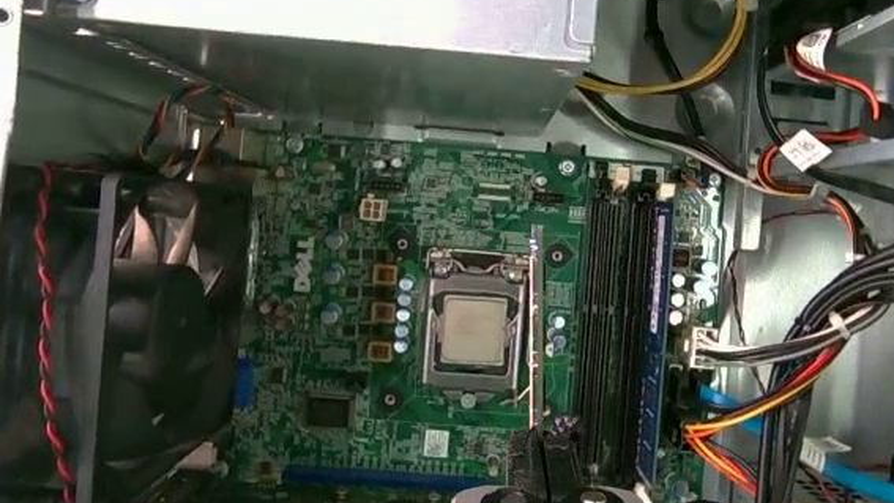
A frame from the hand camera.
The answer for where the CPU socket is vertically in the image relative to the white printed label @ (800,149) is down.
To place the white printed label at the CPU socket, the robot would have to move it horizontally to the left in the image.
